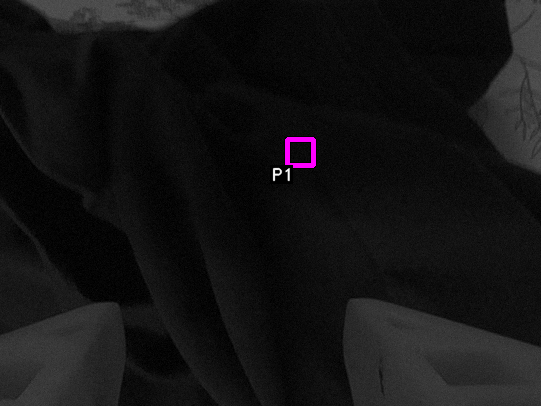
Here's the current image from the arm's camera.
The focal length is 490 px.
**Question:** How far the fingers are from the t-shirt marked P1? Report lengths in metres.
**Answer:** 0.062 meters

